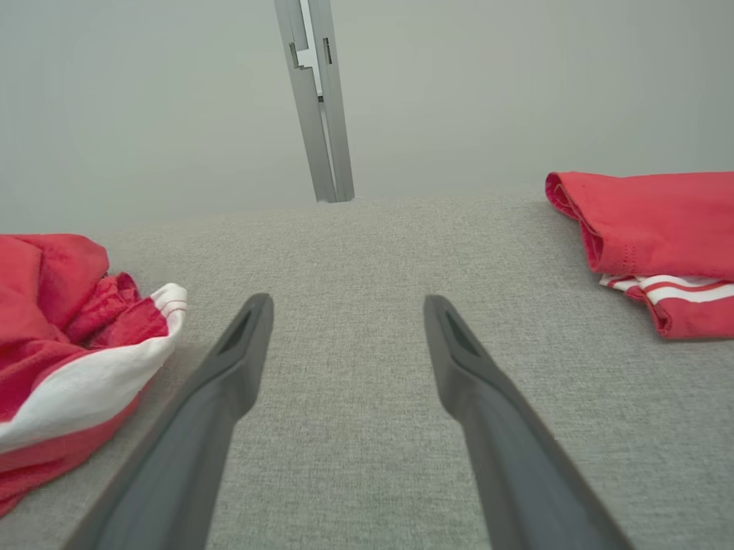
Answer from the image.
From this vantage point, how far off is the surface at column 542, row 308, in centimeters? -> 23.2
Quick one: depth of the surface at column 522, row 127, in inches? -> 24.4
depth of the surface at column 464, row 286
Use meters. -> 0.255
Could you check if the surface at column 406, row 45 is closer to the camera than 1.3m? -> Yes
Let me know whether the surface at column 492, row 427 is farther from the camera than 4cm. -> Yes
